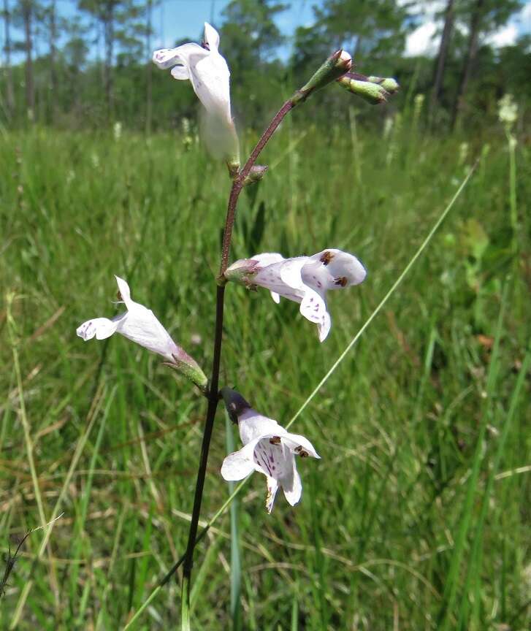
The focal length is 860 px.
1. Tell me if the unopened bud cluster seen at (369, 87) is nearer to the camera than 30 cm.
yes
2. So how far away from us is the main flower stalk seen at (238, 181) in this picture?
13.5 cm
3. Where along the depth axis is the flower petal seen at (335, 269), counting from the camera?
14.4 cm
4. Can you tell how far the point at (220, 145) is from the camera?
14.1 cm
5. How far from the camera would you say the point at (340, 277) is?
14.6 cm
6. Measure the straight-line distance from the main flower stalk seen at (238, 181) to the flower petal seen at (335, 269).
2.3 cm
